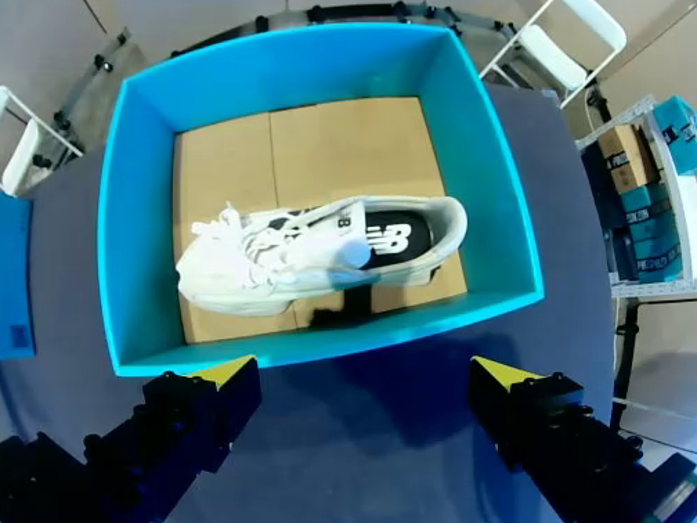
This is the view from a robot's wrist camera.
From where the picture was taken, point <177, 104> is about 274 mm away.
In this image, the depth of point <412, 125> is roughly 361 mm.
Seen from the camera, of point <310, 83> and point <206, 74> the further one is point <310, 83>.
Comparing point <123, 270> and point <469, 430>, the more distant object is point <469, 430>.
